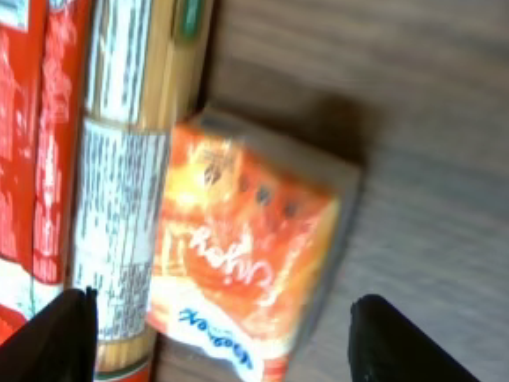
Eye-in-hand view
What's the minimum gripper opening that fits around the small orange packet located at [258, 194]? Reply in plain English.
The small orange packet located at [258, 194] is approximately 5.1 cm in width.
